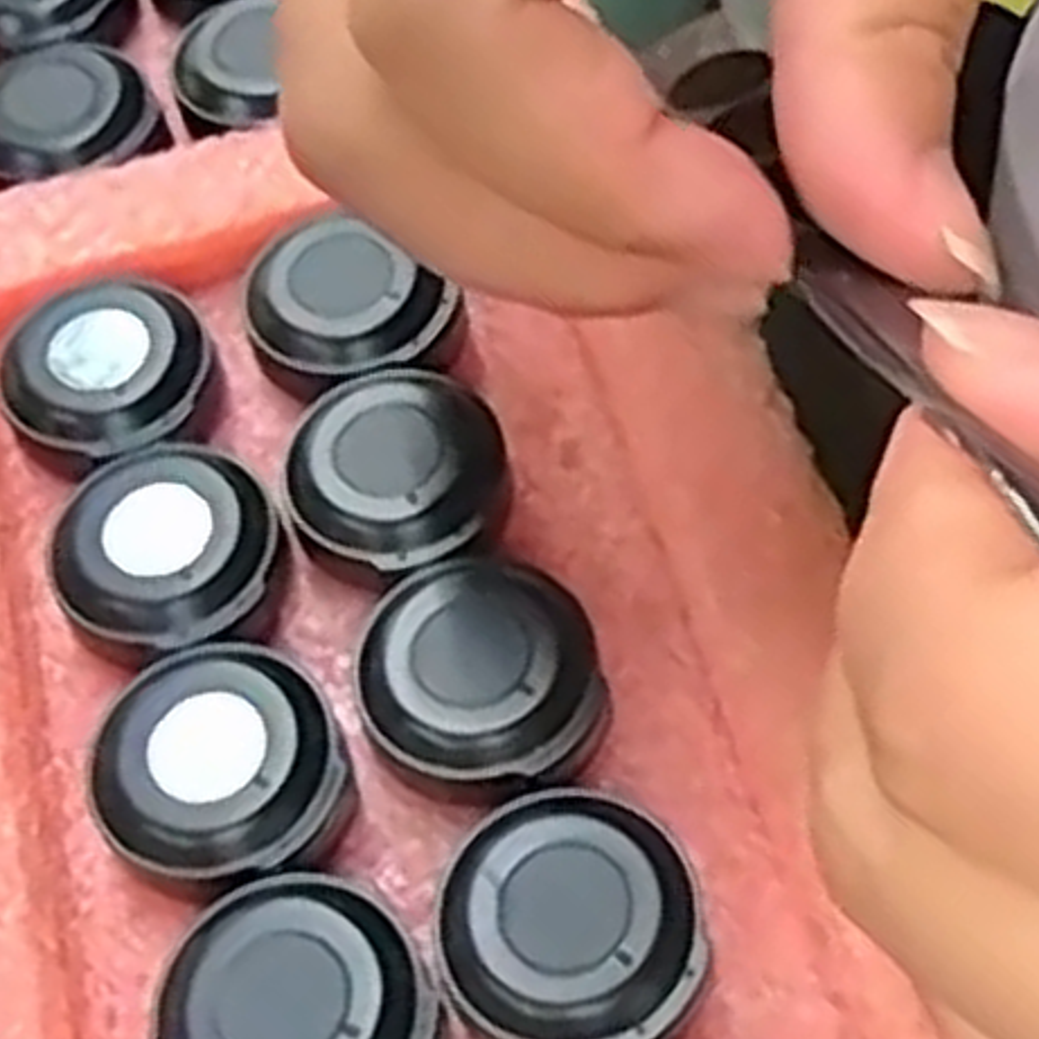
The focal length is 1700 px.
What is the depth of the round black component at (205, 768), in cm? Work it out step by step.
Edge pixels: (89, 771), (351, 771)
Actual size ≈ 3.1 cm
Size in the image = 351 - 89 = 262 px
Depth = focal length * actual size / size in the image = 1700 * 3.1 / 262 = 20.1 cm
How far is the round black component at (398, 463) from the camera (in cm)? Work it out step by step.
Edge pixels: (286, 475), (510, 475)
Actual size ≈ 3.0 cm
Size in the image = 510 - 286 = 224 px
Depth = focal length * actual size / size in the image = 1700 * 3.0 / 224 = 22.8 cm
